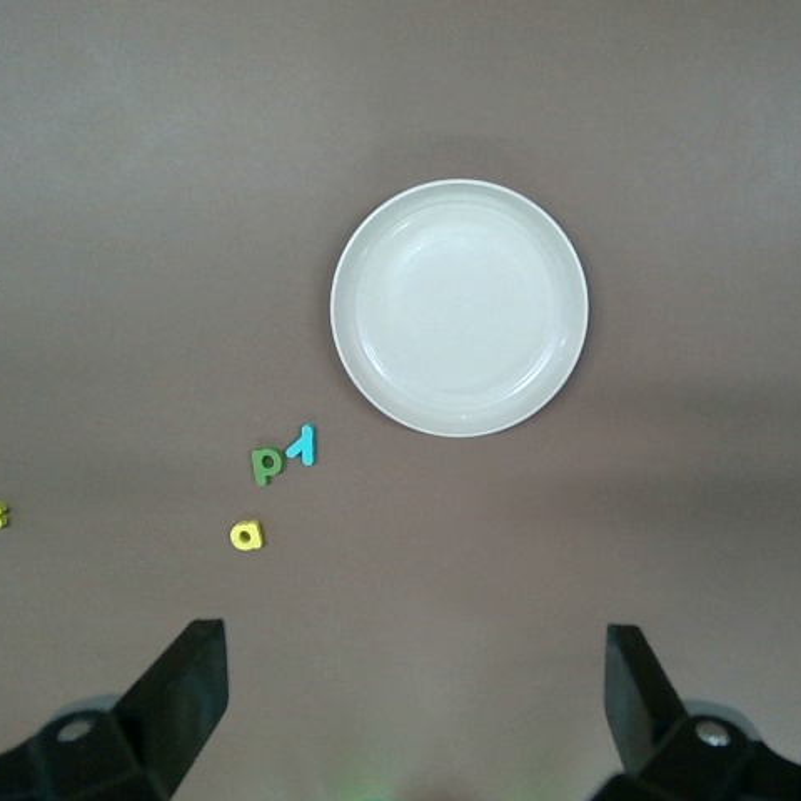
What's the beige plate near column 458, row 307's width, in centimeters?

~19.9 cm

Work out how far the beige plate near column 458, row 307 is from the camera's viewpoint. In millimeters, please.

~517 mm

